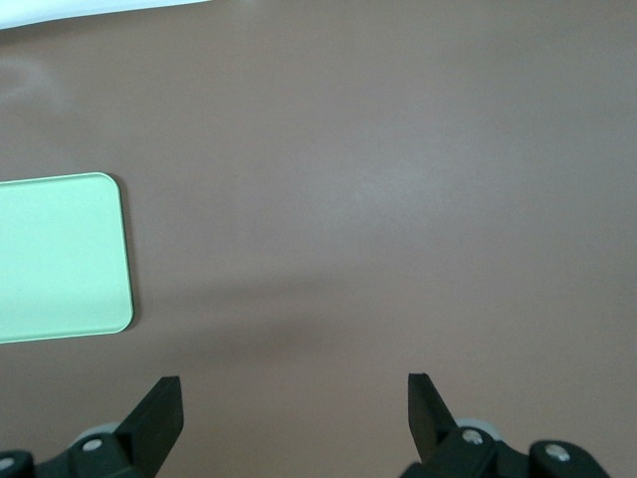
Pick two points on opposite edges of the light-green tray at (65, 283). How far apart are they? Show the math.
Physical span: about 26.7 cm
Edge pixels: (53, 177), (67, 337)
Span in the image = sqrt((67 - 53)^2 + (337 - 177)^2) = 161 px
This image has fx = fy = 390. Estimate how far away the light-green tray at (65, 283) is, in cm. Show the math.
Distance = focal length * physical span / span in the image = 390 * 26.7 / 161 = 64.7 cm
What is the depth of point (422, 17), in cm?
61.1
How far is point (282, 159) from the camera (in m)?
0.625
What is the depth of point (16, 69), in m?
0.631
